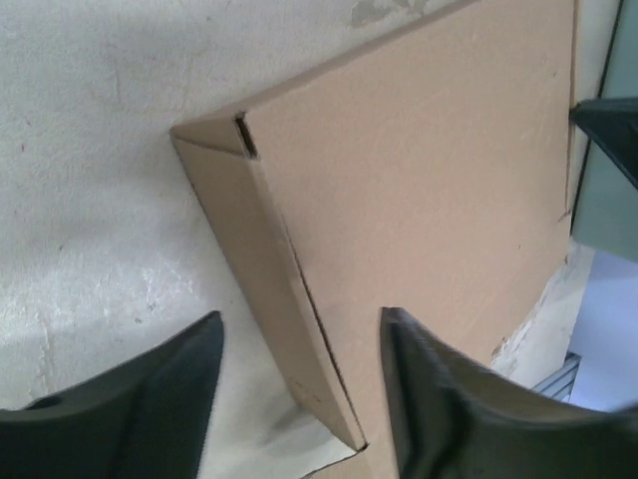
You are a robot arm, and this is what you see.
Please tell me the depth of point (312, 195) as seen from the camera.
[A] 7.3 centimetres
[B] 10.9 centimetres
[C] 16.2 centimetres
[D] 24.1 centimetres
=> [C] 16.2 centimetres
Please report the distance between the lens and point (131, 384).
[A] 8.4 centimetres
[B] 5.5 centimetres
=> [A] 8.4 centimetres
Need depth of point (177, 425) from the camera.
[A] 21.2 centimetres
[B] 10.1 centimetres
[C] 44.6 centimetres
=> [B] 10.1 centimetres
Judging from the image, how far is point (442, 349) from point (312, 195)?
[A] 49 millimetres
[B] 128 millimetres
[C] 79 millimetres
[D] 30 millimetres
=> [C] 79 millimetres
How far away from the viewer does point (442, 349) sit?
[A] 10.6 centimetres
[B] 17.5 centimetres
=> [A] 10.6 centimetres
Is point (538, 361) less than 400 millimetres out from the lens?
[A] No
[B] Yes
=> [A] No
